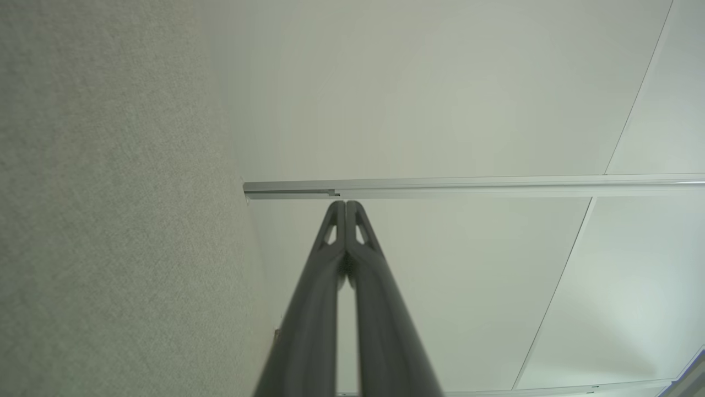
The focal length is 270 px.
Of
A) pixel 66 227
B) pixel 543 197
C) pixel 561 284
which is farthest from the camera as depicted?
pixel 561 284

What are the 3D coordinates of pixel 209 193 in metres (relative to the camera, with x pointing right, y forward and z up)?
(-0.163, 0.302, -0.005)

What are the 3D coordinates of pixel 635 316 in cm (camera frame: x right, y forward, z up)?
(108.9, 98.0, -49.5)

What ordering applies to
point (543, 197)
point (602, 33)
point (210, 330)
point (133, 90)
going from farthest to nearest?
point (543, 197)
point (602, 33)
point (210, 330)
point (133, 90)

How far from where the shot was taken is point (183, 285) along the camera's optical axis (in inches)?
9.58

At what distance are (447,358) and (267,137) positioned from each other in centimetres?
107.1

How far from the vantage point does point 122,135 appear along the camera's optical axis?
18.5 centimetres

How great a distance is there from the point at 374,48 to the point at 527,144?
46.6cm

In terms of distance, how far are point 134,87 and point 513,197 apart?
0.867m

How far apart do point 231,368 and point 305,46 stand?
0.602 m

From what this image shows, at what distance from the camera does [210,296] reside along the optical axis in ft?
0.950

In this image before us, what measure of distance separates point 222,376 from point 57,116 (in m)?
0.309

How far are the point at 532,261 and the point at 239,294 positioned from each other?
928 mm

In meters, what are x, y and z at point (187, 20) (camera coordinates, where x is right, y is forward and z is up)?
(-0.174, 0.276, 0.177)

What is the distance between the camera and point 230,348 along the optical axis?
330 mm

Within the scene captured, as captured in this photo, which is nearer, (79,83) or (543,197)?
(79,83)

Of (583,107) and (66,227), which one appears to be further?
(583,107)

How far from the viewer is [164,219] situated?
0.224 meters

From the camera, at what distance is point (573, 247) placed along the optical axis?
87.5cm

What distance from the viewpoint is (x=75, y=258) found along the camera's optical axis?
14.8 cm

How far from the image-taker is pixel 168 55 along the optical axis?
24.0 cm

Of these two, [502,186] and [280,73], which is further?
[502,186]

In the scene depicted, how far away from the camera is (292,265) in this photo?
88.6 centimetres
